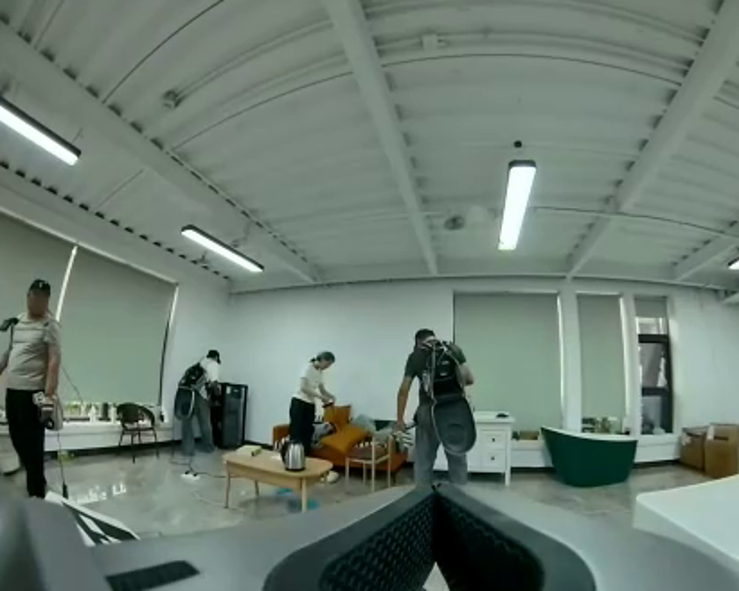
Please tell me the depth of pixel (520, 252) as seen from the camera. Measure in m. Depth: 3.242 m.
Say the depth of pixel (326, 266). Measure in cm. I'd estimate 435.1 cm.
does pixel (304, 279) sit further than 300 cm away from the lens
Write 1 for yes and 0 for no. 1
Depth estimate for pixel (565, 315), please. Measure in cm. Somewhere near 318.1 cm.
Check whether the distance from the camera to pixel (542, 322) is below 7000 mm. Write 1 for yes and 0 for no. 1
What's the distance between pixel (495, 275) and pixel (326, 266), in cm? I get 254.8 cm.
